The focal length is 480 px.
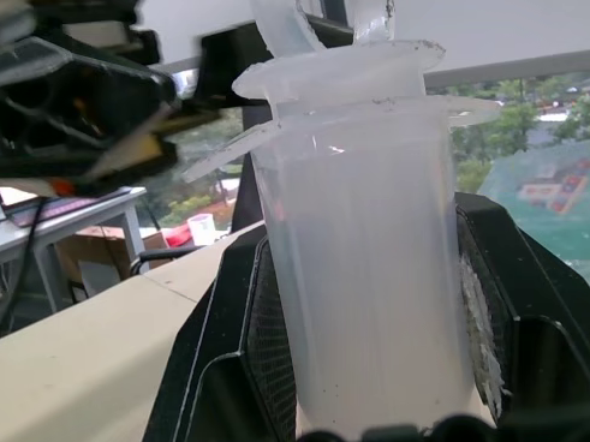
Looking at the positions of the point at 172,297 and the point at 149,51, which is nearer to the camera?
the point at 149,51

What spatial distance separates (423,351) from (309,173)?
0.036m

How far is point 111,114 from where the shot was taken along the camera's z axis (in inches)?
4.01

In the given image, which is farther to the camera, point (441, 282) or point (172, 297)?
point (172, 297)

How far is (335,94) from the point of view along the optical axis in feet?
0.246

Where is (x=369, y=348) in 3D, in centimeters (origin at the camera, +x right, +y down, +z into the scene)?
(1.3, 2.1, 7.8)

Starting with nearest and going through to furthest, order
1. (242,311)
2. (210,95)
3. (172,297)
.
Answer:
(242,311) → (210,95) → (172,297)

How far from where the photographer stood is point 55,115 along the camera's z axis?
0.343 feet

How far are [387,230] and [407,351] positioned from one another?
2.1cm

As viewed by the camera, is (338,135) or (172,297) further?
(172,297)

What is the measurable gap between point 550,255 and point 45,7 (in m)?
0.134

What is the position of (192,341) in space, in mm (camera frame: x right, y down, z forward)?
(-14, 17, 66)

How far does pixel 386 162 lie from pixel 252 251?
2.8 cm

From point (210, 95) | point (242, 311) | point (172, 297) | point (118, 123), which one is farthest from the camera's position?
point (172, 297)

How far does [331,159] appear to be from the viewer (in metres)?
0.073

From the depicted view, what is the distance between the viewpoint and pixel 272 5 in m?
0.077

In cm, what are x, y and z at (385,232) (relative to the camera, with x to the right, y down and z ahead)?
(1.4, 0.2, 7.4)

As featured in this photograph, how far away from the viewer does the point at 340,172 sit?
2.86 inches

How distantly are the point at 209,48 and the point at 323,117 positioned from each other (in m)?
0.086

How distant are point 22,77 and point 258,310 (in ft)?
0.273

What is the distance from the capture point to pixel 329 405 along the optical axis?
8.2 centimetres

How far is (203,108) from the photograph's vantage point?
0.486 ft

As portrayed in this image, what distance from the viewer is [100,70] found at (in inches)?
4.07
